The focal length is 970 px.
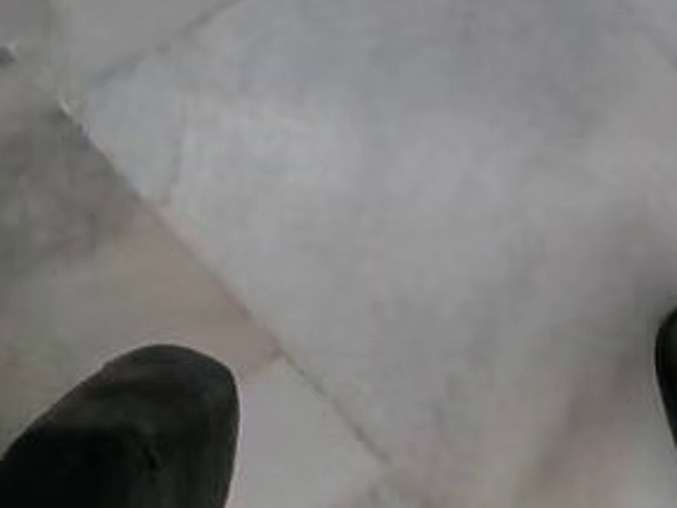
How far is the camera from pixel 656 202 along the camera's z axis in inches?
23.21

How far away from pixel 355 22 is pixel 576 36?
142 mm

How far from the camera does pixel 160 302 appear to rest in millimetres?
688

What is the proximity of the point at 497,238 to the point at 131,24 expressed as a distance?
28.4 cm

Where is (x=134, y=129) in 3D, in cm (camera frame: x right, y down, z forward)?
(-13.5, -8.3, 68.7)

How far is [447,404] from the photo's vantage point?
0.63 m

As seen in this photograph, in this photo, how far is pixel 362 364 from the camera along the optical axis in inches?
25.50

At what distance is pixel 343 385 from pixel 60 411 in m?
0.58

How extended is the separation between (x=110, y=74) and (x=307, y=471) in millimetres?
299

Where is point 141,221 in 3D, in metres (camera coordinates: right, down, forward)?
(-0.131, -0.021, 0.689)

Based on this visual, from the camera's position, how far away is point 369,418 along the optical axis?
648mm

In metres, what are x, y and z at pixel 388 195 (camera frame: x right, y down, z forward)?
(0.034, -0.037, 0.637)

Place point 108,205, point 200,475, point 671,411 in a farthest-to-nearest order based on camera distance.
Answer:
point 108,205, point 671,411, point 200,475

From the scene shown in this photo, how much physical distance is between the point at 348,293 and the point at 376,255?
0.03 metres

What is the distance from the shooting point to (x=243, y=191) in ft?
2.19

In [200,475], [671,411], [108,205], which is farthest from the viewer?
[108,205]

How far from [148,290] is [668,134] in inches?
14.28

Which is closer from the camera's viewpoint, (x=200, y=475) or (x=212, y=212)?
(x=200, y=475)

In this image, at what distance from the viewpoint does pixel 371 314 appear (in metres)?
0.64

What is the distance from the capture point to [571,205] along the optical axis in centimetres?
60.4

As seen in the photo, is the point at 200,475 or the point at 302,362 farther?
the point at 302,362

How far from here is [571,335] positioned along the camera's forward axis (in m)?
0.61
